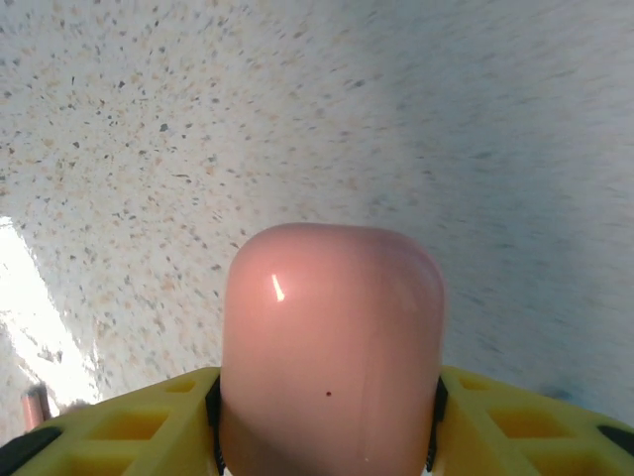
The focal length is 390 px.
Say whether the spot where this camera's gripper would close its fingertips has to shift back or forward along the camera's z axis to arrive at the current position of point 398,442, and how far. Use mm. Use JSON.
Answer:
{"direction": "back", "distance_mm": 21}

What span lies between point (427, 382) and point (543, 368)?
205 mm

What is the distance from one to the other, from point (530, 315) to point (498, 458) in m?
0.21

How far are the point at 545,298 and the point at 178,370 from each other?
0.21 meters

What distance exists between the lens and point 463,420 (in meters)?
0.07

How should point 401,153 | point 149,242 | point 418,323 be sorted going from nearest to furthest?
point 418,323 → point 149,242 → point 401,153

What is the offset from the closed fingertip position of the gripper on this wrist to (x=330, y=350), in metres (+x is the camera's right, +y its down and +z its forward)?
(0.001, -0.016, -0.025)

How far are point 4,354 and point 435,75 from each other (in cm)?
25.9

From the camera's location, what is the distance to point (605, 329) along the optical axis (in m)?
0.24

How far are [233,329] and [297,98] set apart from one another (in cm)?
15.9

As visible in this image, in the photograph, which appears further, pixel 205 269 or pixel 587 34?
pixel 587 34

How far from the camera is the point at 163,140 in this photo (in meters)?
0.19

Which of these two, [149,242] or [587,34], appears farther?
[587,34]

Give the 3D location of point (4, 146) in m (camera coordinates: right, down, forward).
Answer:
(-0.141, -0.043, 0.173)

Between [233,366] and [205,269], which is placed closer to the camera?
[233,366]

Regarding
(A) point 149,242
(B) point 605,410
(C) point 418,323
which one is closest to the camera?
(C) point 418,323

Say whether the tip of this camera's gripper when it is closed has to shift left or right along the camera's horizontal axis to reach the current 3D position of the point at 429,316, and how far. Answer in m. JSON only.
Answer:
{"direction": "right", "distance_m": 0.018}

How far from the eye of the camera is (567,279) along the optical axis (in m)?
0.24

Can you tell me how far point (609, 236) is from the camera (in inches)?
9.75

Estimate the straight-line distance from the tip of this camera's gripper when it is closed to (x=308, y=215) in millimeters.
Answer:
121

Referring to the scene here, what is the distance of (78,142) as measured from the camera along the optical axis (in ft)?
0.59

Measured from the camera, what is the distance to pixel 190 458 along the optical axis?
0.07 m

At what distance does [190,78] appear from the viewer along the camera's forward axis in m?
0.19

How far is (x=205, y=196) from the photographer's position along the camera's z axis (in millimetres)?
192

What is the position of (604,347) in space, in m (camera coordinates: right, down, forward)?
(0.182, 0.067, 0.244)

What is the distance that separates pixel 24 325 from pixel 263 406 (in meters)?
0.16

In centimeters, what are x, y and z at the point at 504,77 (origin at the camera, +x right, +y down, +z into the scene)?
(11.3, -10.0, 23.3)
